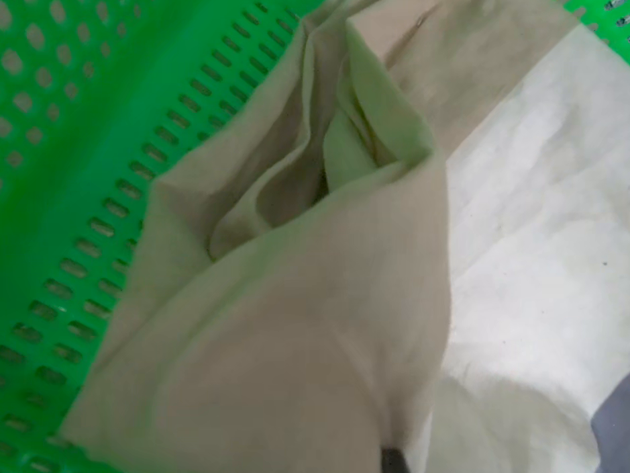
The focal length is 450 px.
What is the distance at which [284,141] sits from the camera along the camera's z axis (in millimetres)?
154

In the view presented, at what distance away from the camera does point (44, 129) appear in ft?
0.433

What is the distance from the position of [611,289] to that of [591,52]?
0.077m

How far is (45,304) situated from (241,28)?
0.104 metres

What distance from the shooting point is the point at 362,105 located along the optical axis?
13.7cm

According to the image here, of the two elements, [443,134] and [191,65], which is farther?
[191,65]

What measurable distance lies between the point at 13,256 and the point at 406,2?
13.8 cm

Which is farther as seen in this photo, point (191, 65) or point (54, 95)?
point (191, 65)

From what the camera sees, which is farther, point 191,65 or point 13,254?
point 191,65

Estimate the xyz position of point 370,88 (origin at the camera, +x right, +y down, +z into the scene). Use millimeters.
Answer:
(18, -43, 136)

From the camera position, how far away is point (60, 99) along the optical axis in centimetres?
13.2

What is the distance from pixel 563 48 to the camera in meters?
0.133

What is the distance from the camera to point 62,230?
0.467 feet

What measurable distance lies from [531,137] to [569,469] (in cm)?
10.6

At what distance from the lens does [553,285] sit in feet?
0.484

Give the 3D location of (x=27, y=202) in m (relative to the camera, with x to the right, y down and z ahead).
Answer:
(-0.078, -0.009, 0.137)

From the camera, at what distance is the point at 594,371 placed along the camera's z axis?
156 millimetres

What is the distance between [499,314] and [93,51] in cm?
14.5

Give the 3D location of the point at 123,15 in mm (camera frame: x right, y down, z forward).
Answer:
(-54, -61, 138)

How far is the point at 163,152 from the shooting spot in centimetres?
15.3
